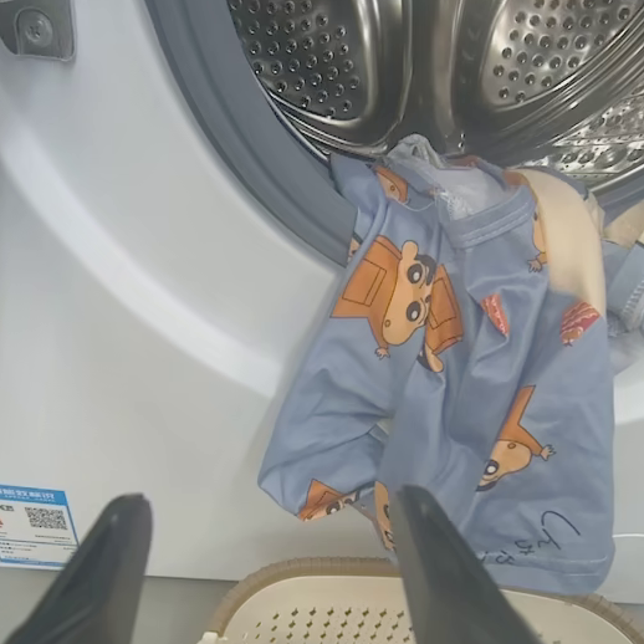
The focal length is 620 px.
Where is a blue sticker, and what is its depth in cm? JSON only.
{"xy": [25, 519], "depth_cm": 40.9}
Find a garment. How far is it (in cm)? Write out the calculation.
Location: (456, 353)
Edges: (318, 331), (611, 398)
Span in the image = √((611 - 318)² + (398 - 331)²) = 301 px
Physical span ≈ 13.3 cm
Distance = focal length · physical span / span in the image = 620 · 13.3 / 301 = 27.4 cm
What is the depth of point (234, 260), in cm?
30.1
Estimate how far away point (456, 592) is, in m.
0.081
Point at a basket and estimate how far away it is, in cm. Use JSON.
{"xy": [313, 618], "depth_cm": 40.8}
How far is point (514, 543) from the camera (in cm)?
28.4
